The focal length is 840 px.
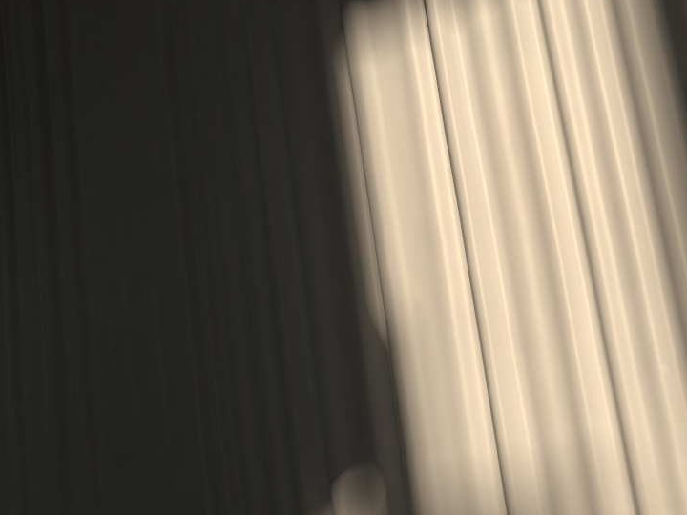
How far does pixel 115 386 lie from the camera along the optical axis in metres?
6.14

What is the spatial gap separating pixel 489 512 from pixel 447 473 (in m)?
0.33

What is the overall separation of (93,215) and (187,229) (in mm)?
1042

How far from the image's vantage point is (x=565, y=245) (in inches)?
176

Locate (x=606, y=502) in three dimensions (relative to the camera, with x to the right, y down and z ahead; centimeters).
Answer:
(131, 121, 401)

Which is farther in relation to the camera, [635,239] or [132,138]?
[132,138]

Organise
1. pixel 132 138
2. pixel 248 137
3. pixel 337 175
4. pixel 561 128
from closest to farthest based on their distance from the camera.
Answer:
pixel 561 128 → pixel 337 175 → pixel 248 137 → pixel 132 138

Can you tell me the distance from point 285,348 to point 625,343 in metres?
2.11

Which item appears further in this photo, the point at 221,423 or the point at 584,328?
the point at 221,423

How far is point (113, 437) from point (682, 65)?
444cm

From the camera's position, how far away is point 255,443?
536cm

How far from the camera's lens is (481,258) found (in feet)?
15.3

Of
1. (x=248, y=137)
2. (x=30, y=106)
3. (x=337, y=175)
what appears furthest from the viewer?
(x=30, y=106)

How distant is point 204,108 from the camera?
6.13 m

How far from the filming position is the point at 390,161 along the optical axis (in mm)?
5195

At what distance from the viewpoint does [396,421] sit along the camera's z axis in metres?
4.87

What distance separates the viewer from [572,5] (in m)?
4.75

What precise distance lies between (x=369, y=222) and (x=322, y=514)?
1827 millimetres

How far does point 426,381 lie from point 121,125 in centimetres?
331

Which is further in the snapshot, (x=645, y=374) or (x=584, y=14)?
(x=584, y=14)

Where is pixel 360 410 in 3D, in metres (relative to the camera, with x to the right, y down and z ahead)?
(0.10, 0.91, 4.93)

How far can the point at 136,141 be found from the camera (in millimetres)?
6517

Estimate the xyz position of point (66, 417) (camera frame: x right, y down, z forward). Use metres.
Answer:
(-2.16, 1.23, 6.45)
